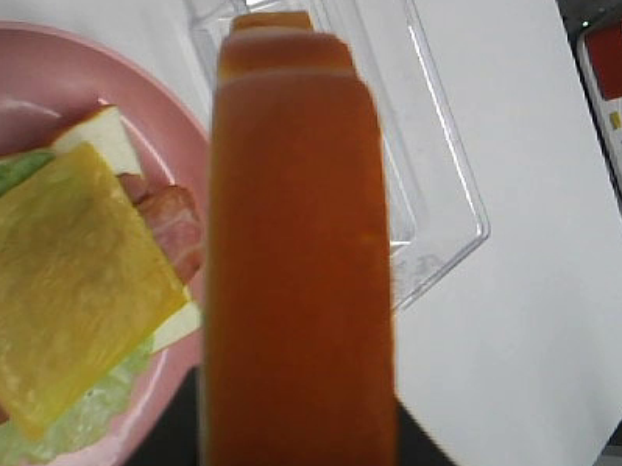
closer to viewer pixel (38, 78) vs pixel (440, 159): Pixel (38, 78).
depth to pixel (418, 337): 50.9 cm.
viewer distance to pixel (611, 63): 173.5 cm.
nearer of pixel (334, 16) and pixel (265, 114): Pixel (265, 114).
